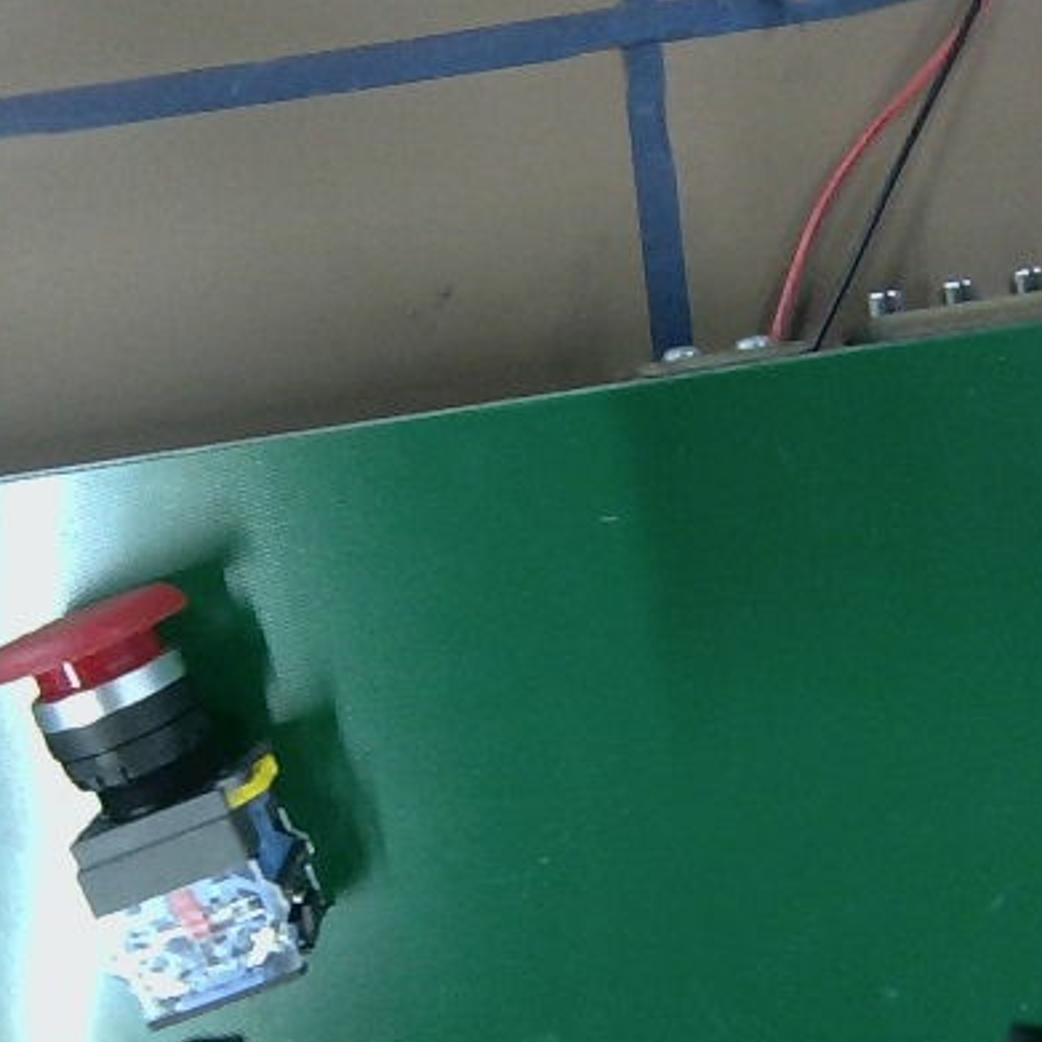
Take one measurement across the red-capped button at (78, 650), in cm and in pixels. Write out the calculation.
Real size ≈ 3.3 cm
Edges: (11, 681), (184, 604)
Apparent size = √((184 − 11)² + (681 − 604)²) = 189 px
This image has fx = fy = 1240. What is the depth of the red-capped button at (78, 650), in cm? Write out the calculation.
Depth = focal length × real size / apparent size = 1240 × 3.3 / 189 = 21.7 cm
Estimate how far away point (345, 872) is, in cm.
24.4
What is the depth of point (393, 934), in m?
0.24
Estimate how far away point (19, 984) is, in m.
0.25
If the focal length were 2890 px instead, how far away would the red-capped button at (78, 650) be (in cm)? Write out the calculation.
Depth = focal length × real size / apparent size = 2890 × 3.3 / 189 = 50.5 cm
